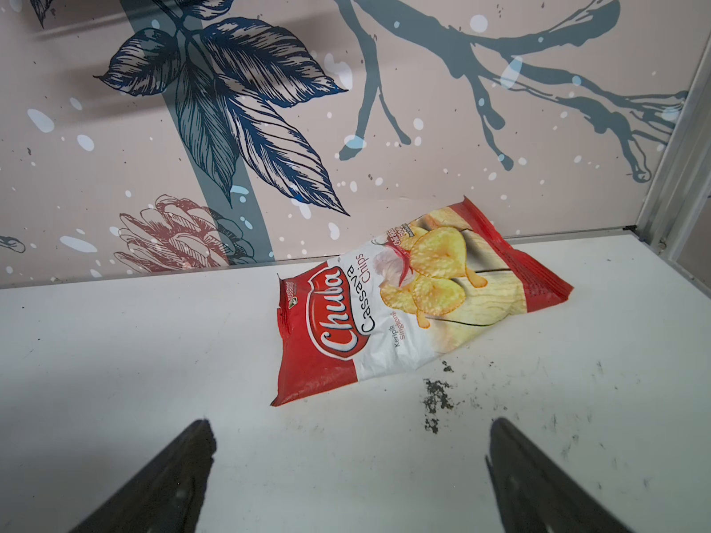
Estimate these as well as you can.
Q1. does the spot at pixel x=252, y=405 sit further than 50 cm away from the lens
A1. nope

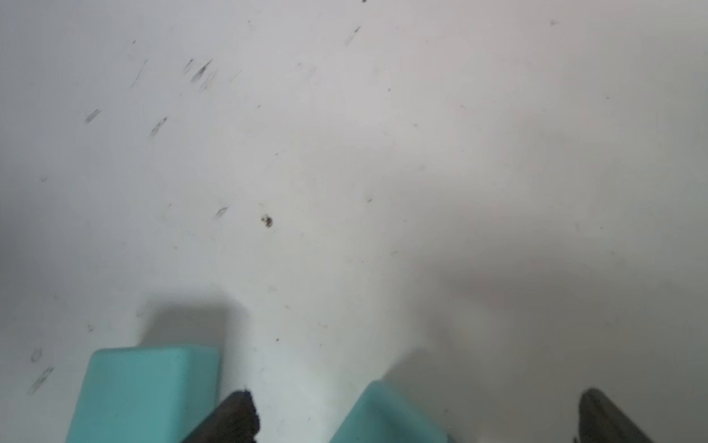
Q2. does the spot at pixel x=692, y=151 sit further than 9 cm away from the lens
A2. yep

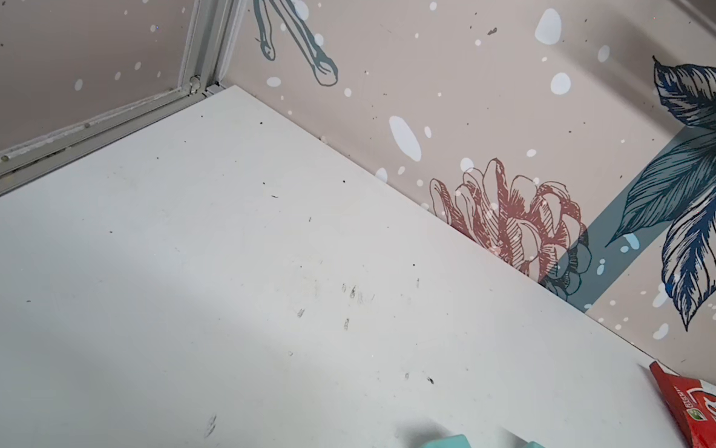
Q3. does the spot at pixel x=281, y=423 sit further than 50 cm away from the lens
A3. nope

